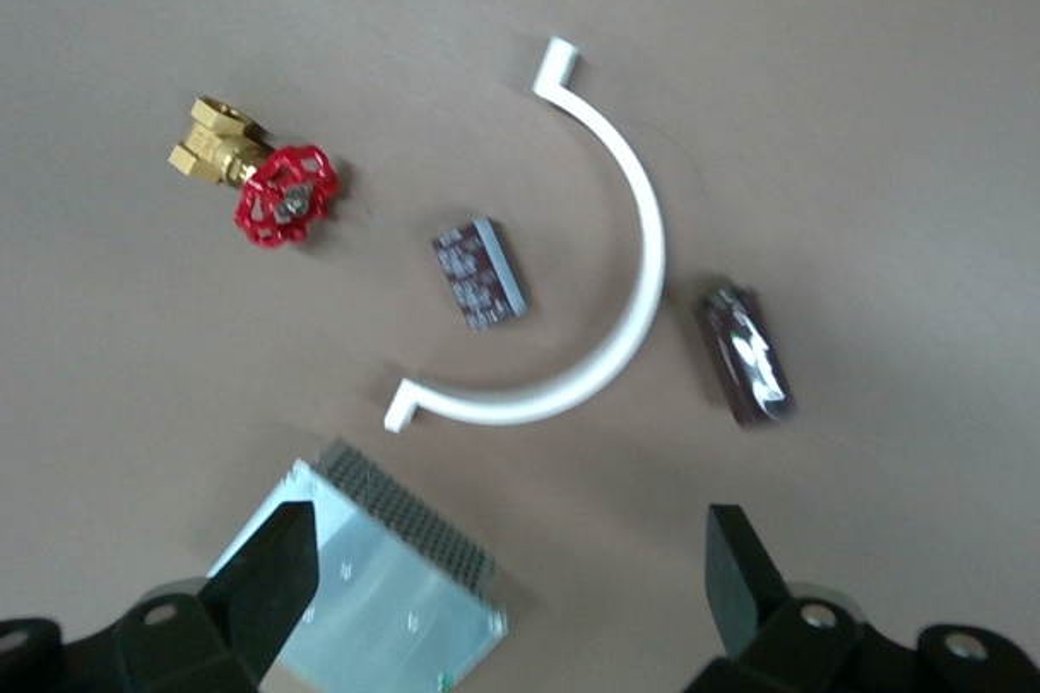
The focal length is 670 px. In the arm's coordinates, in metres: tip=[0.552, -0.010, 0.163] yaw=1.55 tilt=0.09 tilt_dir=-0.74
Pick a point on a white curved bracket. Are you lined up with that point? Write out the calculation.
White curved bracket: pixel (541, 401)
Spot straight below the gripper: (552, 360)
Error right in the image ≈ -0.004 m
Error up in the image ≈ -0.014 m
Image right, in the arm's axes = (cos(yaw), sin(yaw)) = (cos(1.55), sin(1.55)) = (0.021, 1.000)
Image up, in the arm's axes = (-sin(yaw), cos(yaw)) = (-1.000, 0.021)
Move = error right · image right + error up · image up = -0.004 · (0.021, 1.000) + (-0.014) · (-1.000, 0.021) = (0.014, -0.004) m
Goal = tip + move = (0.552, -0.010) + (0.014, -0.004) = (0.566, -0.014) m
Length of the move = √(0.014² + (-0.004)²) = 0.015 m
Lined up (within 0.02 m)? 0.015 < 0.02, so yes
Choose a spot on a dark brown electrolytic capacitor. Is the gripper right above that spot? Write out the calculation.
Dark brown electrolytic capacitor: pixel (731, 320)
Spot straight below the gripper: (552, 360)
Error right in the image ≈ 0.084 m
Error up in the image ≈ 0.025 m
Image right, in the arm's axes = (cos(yaw), sin(yaw)) = (cos(1.55), sin(1.55)) = (0.021, 1.000)
Image up, in the arm's axes = (-sin(yaw), cos(yaw)) = (-1.000, 0.021)
Move = error right · image right + error up · image up = 0.084 · (0.021, 1.000) + 0.025 · (-1.000, 0.021) = (-0.023, 0.085) m
Goal = tip + move = (0.552, -0.010) + (-0.023, 0.085) = (0.529, 0.075) m
Length of the move = √((-0.023)² + 0.085²) = 0.088 m
Lined up (within 0.02 m)? 0.088 ≥ 0.02, so no
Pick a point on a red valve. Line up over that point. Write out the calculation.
Red valve: pixel (291, 189)
Spot straight below the gripper: (552, 360)
Error right in the image ≈ -0.111 m
Error up in the image ≈ 0.089 m
Image right, in the arm's axes = (cos(yaw), sin(yaw)) = (cos(1.55), sin(1.55)) = (0.021, 1.000)
Image up, in the arm's axes = (-sin(yaw), cos(yaw)) = (-1.000, 0.021)
Move = error right · image right + error up · image up = -0.111 · (0.021, 1.000) + 0.089 · (-1.000, 0.021) = (-0.091, -0.109) m
Goal = tip + move = (0.552, -0.010) + (-0.091, -0.109) = (0.461, -0.119) m
Length of the move = √((-0.091)² + (-0.109)²) = 0.142 m
Lined up already (within 0.02 m)? 0.142 ≥ 0.02, so no
